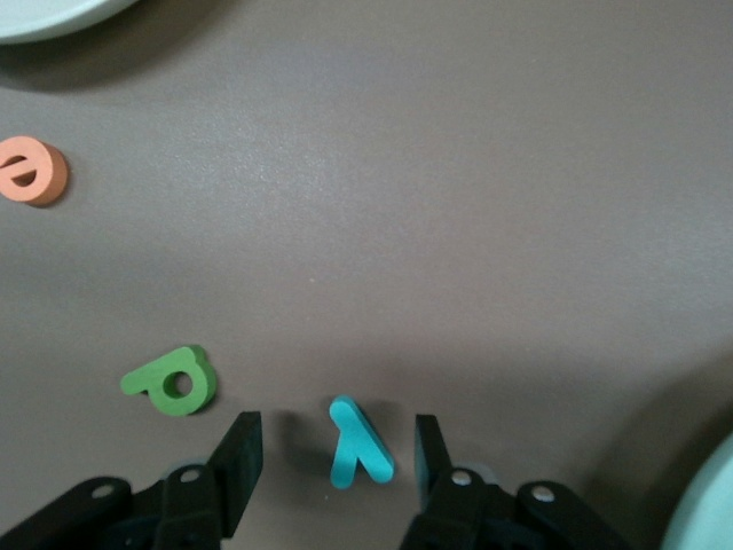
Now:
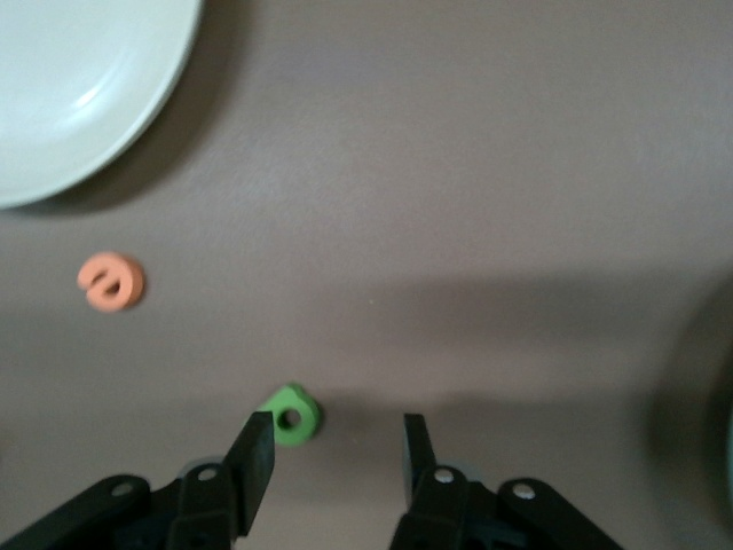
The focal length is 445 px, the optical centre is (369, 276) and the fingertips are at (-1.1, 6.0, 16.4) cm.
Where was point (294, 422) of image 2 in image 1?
[184, 390]
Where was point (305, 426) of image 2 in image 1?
[194, 397]
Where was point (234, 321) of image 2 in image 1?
[154, 257]
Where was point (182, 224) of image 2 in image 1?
[130, 133]
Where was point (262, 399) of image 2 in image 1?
[157, 354]
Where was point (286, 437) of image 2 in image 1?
[170, 403]
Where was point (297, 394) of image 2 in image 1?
[196, 359]
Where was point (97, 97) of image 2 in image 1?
out of view
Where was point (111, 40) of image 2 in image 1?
out of view
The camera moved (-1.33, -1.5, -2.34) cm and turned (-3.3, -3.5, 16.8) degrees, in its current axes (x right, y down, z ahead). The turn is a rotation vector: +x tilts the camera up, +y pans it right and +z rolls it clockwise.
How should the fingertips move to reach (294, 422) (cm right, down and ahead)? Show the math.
In image 1: (184, 390)
Lens distortion: small
Without the rotation = (184, 390) rotated by (3.3, 3.5, -16.8) degrees = (253, 404)
Shift in x = 253 - 294 = -41 px
Pixels from centre = 253 - 369 = -116 px
Depth = (focal length * move right - pixels from centre * move ahead) / shift = (445 * (-1.33) - (-116) * (-2.34)) / (-41) = (-591.85 - 271.44) / (-41) = -863.29 / (-41) = 21.1 cm
Right of the camera = (x - centre x) * depth / focal length = (294 - 369) * 21.1 / 445 = -3.6 cm
Down from the camera = (y - centre y) * depth / focal length = (422 - 276) * 21.1 / 445 = 6.9 cm
From the fingertips = (right, down, depth) - fingertips = (-3.6, 6.9, 21.1) - (-1.1, 6.0, 16.4) = (-2.5, 0.9, 4.7) cm
If I closed now, would that point be between the fingertips? no
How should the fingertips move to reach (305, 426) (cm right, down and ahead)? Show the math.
In image 1: (194, 397)
Lens distortion: small
Without the rotation = (194, 397) rotated by (3.3, 3.5, -16.8) degrees = (264, 408)
Shift in x = 264 - 305 = -41 px
Pixels from centre = 264 - 369 = -105 px
Depth = (focal length * move right - pixels from centre * move ahead) / shift = (445 * (-1.33) - (-105) * (-2.34)) / (-41) = (-591.85 - 245.7) / (-41) = -837.55 / (-41) = 20.4 cm
Right of the camera = (x - centre x) * depth / focal length = (305 - 369) * 20.4 / 445 = -2.9 cm
Down from the camera = (y - centre y) * depth / focal length = (426 - 276) * 20.4 / 445 = 6.9 cm
From the fingertips = (right, down, depth) - fingertips = (-2.9, 6.9, 20.4) - (-1.1, 6.0, 16.4) = (-1.8, 0.9, 4.0) cm
If I closed now, would that point be between the fingertips? no
